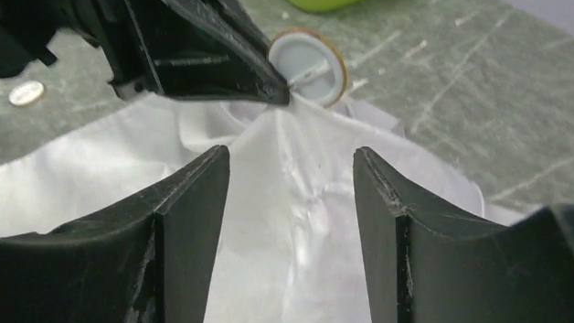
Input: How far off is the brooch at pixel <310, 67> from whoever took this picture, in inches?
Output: Around 7.5 inches.
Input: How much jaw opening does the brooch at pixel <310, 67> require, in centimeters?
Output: Roughly 4.2 centimeters.
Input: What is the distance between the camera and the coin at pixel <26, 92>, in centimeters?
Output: Estimated at 51.0 centimeters.
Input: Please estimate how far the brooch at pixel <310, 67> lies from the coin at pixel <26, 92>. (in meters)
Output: About 0.486 meters, straight-line.
